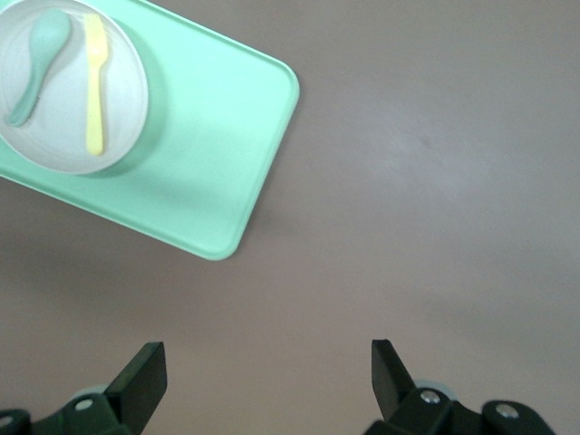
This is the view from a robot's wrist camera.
[request] Should the gripper move to the right or to the left in order to pull away from the pale green spoon at (51, 29)?
[reply] Right.
[request] Is the end effector positioned to the left of the plate at (51, 140)? Answer yes or no.
[reply] No.
[request] Please state whether the pale green spoon at (51, 29) is down or up from the plate at (51, 140) in the image frame.
[reply] Up.
